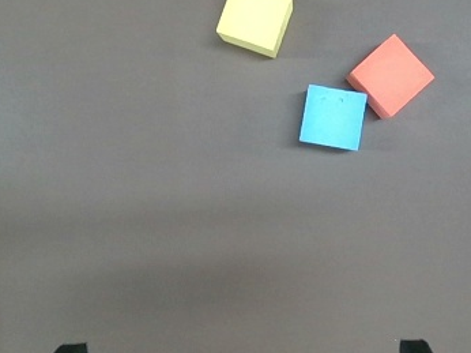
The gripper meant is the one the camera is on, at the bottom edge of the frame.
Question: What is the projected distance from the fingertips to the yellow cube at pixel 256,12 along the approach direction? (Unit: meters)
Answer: about 0.394 meters

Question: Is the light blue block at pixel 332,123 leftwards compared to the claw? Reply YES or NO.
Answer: NO

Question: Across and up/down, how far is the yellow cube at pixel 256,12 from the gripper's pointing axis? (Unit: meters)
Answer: left by 0.009 meters / up by 0.164 meters

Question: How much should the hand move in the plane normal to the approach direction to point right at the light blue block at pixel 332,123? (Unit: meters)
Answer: right by 0.069 meters / up by 0.052 meters

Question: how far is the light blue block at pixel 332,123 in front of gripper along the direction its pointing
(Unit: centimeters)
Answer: about 38.3 centimeters

